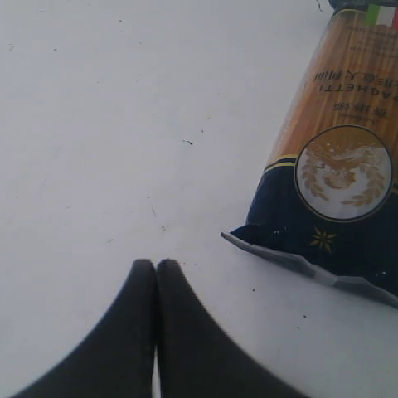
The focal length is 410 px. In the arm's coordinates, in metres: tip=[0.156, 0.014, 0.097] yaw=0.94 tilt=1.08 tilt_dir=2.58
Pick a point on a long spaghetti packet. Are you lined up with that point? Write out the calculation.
Long spaghetti packet: pixel (347, 157)
Where the gripper would land if it went straight down: (181, 391)
Offset right in the image ≈ 0.108 m
Offset up in the image ≈ 0.120 m
Image right, in the arm's axes = (cos(yaw), sin(yaw)) = (cos(0.94), sin(0.94)) = (0.590, 0.808)
Image up, in the arm's axes = (-sin(yaw), cos(yaw)) = (-0.808, 0.590)
Move = offset right × image right + offset up × image up = 0.108 × (0.590, 0.808) + 0.120 × (-0.808, 0.590) = (-0.033, 0.158) m
New position = tip + move = (0.156, 0.014) + (-0.033, 0.158) = (0.123, 0.172) m
Length of the move = √((-0.033)² + 0.158²) = 0.161 m
Lined up (within 0.02 m)? 0.161 ≥ 0.02, so no
